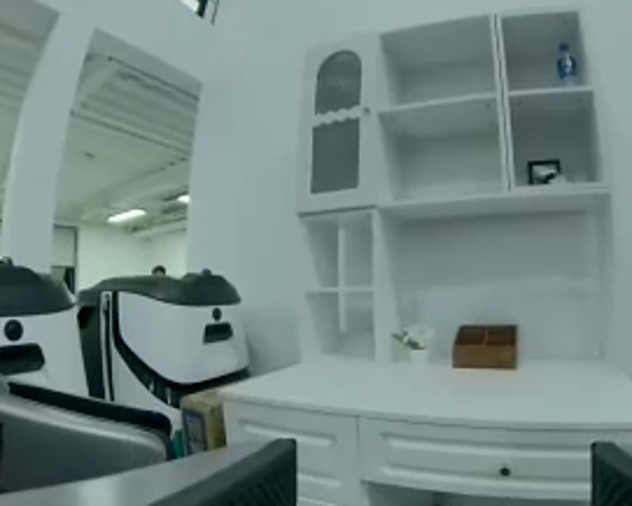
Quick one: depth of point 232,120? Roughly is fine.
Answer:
Around 197 cm
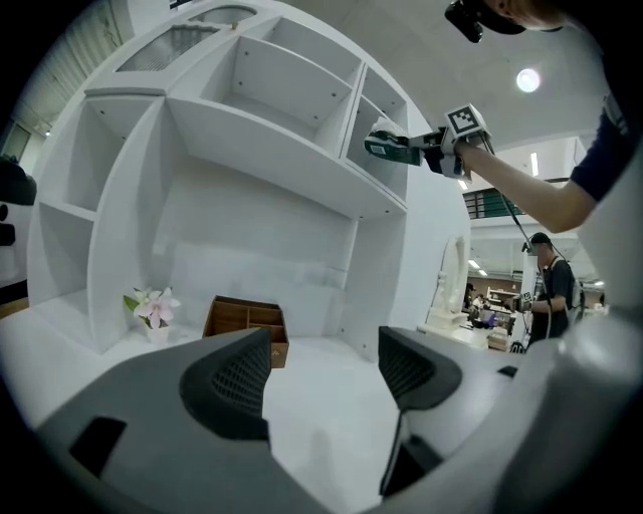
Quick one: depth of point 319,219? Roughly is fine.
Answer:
Around 58 cm
